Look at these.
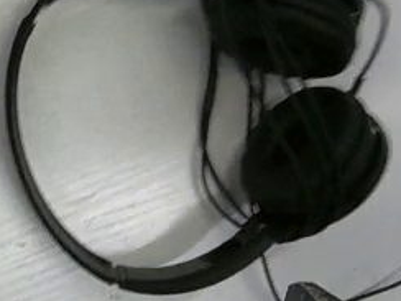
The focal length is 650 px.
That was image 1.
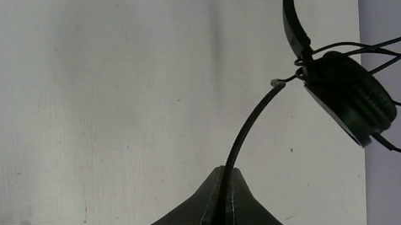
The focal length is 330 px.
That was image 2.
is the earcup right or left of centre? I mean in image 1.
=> Right.
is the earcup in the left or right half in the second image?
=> Right.
